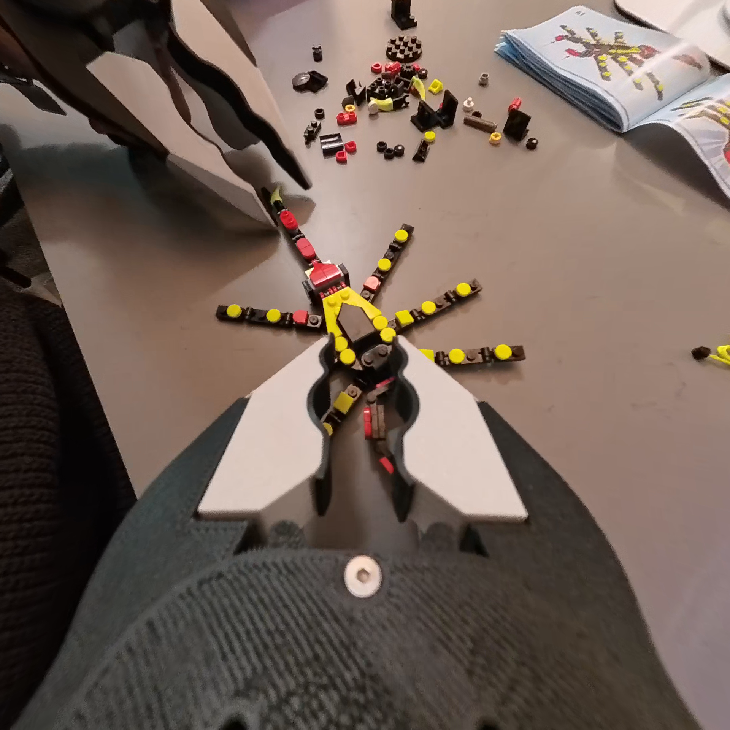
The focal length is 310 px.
- point (x=315, y=325) to the open instruction booklet at (x=616, y=67) straight line (cm): 30.9
- lens-to-open instruction booklet at (x=616, y=67) distance (cm): 23.5
- d(the model at (x=351, y=320), point (x=585, y=338)) (cm): 13.6
- true distance point (x=327, y=67) to point (x=283, y=307) (cm): 23.5
